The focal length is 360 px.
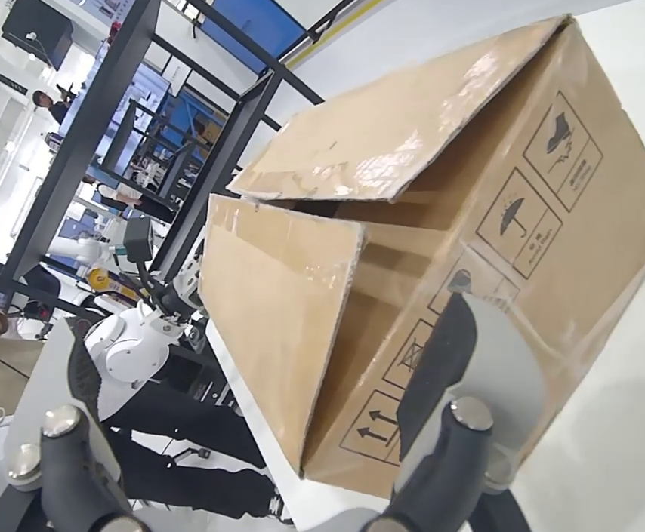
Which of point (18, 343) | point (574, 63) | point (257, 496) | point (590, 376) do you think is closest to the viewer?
point (574, 63)

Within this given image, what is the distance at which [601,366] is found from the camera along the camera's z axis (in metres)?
0.236

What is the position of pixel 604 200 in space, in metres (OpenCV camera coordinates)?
(0.148, -0.033, 0.200)

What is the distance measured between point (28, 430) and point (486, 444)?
9.8 cm

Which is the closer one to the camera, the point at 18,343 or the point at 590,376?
the point at 590,376

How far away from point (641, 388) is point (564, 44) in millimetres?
191

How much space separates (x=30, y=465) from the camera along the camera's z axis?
64mm

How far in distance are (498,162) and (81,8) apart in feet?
13.616

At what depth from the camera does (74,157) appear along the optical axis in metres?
0.763

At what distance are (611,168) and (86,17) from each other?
13.595 ft

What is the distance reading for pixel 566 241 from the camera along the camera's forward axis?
19.6 centimetres

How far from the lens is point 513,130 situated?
0.163 m

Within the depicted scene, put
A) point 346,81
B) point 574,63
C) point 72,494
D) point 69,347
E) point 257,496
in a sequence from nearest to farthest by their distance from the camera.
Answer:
point 72,494 → point 69,347 → point 574,63 → point 257,496 → point 346,81

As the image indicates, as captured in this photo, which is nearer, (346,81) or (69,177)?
(69,177)

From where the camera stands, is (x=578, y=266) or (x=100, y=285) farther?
(x=100, y=285)

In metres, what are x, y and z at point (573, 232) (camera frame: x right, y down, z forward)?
(0.128, -0.016, 0.196)

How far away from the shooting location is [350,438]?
0.172 meters

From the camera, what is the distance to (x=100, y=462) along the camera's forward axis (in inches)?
2.60

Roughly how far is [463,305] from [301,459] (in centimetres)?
11.7

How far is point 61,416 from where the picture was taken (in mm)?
69

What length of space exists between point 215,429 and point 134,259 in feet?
2.661

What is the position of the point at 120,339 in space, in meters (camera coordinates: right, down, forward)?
(-0.288, 0.110, 0.481)

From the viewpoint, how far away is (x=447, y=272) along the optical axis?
0.168m
